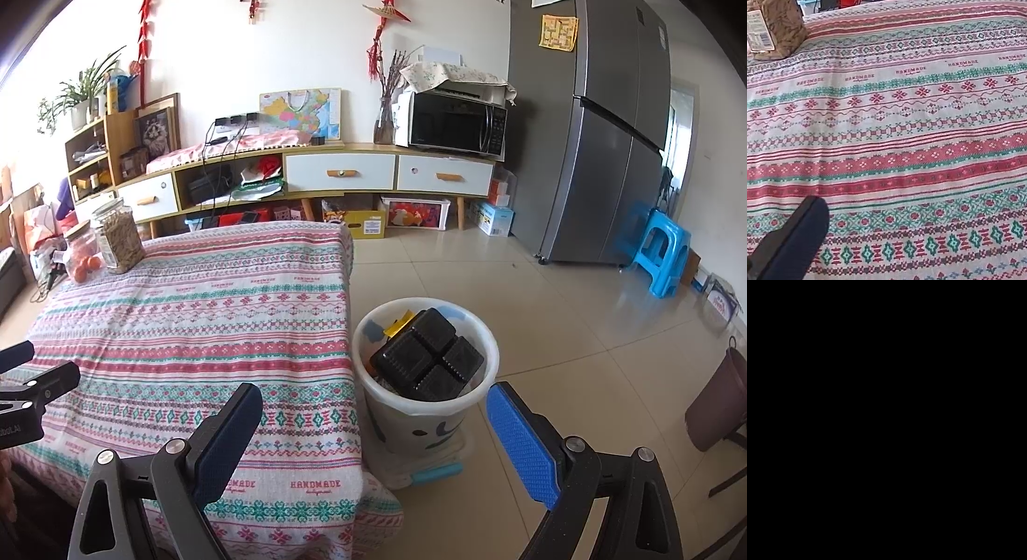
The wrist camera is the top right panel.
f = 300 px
### Give me the depth of the bare tablecloth at (888, 120).
A) 3.8 in
B) 7.1 in
C) 13.0 in
D) 24.0 in
C

### Give me the depth of point (843, 95).
A) 14.8 in
B) 25.7 in
C) 44.8 in
A

### Give me the depth of point (933, 40).
A) 3.0 in
B) 5.3 in
C) 9.4 in
D) 16.8 in
D

### Give me the depth of point (1023, 136).
A) 3.6 in
B) 2.1 in
C) 6.3 in
D) 11.0 in
D

### Give me the depth of point (842, 243).
A) 72.9 in
B) 18.8 in
C) 37.0 in
D) 9.6 in
D

### Give me the depth of point (780, 2).
A) 9.3 in
B) 16.3 in
C) 28.6 in
B

